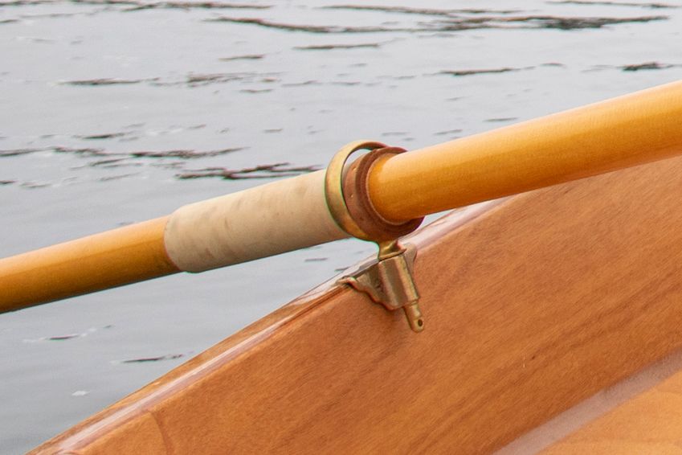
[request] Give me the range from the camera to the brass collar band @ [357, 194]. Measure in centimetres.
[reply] Roughly 116.2cm
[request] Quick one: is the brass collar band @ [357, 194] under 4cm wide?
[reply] No
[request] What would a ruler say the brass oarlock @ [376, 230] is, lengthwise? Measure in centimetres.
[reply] Roughly 13.5cm
